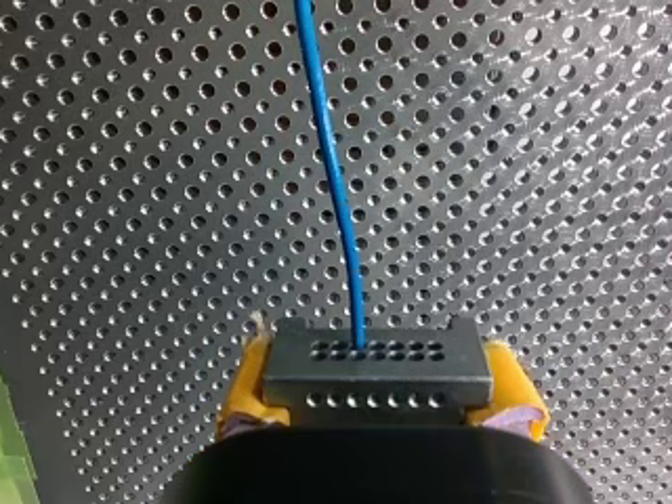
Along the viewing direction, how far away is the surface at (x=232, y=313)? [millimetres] 436 mm
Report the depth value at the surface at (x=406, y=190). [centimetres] 38.4 cm
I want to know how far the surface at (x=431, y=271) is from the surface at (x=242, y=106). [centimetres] 15.7 cm
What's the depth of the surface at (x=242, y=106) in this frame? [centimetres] 36.5 cm
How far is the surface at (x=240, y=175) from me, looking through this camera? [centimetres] 38.8 cm
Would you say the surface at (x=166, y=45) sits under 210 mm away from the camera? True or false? false
